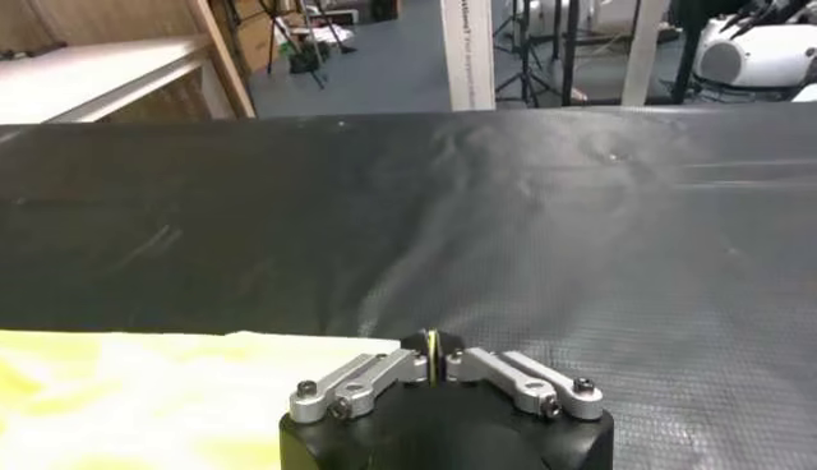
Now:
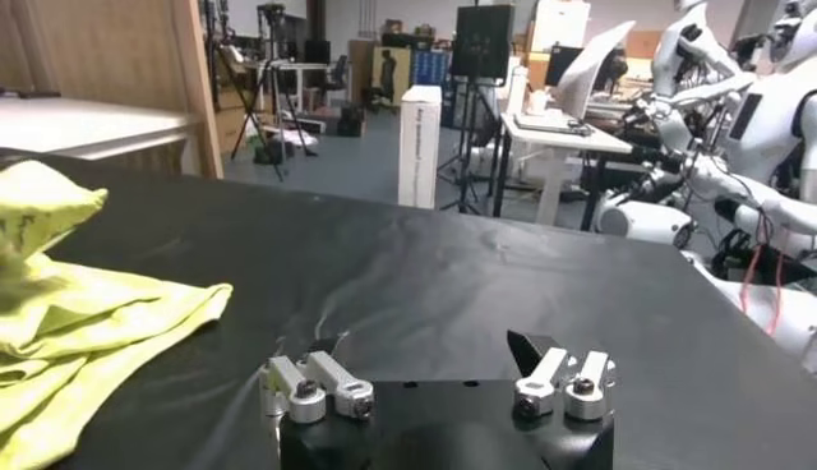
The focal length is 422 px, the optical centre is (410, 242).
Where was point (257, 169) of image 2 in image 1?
[295, 80]
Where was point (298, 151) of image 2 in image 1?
[333, 50]
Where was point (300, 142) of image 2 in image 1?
[334, 39]
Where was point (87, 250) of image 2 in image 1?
[62, 262]
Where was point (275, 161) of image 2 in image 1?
[311, 67]
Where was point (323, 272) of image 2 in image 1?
[357, 248]
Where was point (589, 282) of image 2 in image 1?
[785, 201]
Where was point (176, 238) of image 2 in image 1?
[168, 221]
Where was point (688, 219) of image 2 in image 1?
out of view
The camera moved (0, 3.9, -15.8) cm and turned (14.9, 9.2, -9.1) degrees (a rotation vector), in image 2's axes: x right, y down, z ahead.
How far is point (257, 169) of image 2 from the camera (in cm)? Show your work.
In image 1: (295, 80)
Lens distortion: small
With the camera's turn undone = (295, 80) rotated by (-14.9, -9.2, 9.1) degrees = (248, 171)
Shift in x = 248 − 257 = -9 px, too small to triangulate
Estimated depth ≈ 361.6 cm
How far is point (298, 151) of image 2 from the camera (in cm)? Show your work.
In image 1: (333, 50)
Lens distortion: small
With the camera's turn undone = (333, 50) rotated by (-14.9, -9.2, 9.1) degrees = (292, 152)
Shift in x = 292 − 298 = -6 px, too small to triangulate
Estimated depth ≈ 431.9 cm
